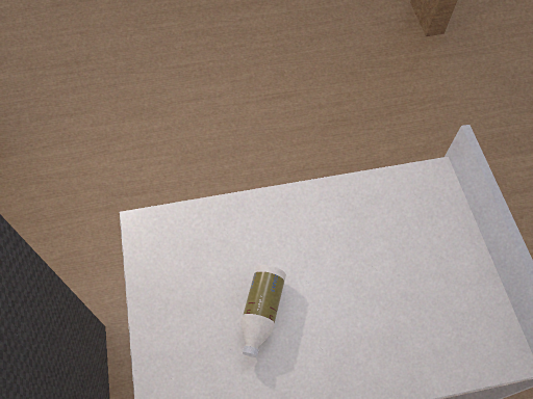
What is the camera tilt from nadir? 28 degrees
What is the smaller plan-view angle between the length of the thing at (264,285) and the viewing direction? 13 degrees
